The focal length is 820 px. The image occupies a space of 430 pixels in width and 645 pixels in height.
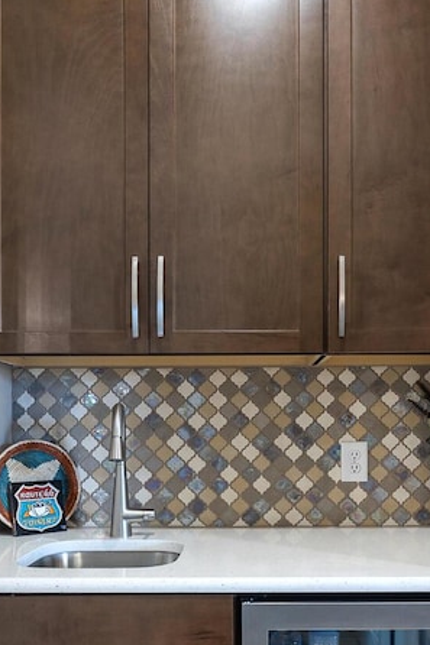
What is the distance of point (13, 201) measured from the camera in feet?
7.03

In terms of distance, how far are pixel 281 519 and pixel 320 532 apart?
0.15 m

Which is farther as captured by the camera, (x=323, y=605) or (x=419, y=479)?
(x=419, y=479)

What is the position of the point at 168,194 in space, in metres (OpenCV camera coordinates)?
(-0.11, -0.31, 2.11)

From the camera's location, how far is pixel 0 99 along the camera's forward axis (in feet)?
7.11

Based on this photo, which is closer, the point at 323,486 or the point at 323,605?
the point at 323,605

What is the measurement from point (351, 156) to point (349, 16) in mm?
344

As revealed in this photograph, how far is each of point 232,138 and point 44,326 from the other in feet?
2.18

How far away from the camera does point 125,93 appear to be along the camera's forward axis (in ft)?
7.04

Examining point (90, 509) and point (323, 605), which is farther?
point (90, 509)

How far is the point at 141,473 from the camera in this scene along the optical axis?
236 centimetres

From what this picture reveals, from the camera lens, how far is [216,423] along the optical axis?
237cm

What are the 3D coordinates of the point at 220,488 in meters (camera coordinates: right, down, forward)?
(0.02, 0.49, 2.35)

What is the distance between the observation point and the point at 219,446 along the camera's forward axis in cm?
236

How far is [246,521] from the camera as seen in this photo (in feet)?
7.63

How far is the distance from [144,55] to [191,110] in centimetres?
18

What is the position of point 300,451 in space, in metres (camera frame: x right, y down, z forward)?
(0.25, 0.38, 2.35)

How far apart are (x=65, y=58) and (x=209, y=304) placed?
71cm

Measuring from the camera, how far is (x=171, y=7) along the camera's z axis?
2163mm

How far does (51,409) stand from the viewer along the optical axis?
241 cm

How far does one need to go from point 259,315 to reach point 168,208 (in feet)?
1.15
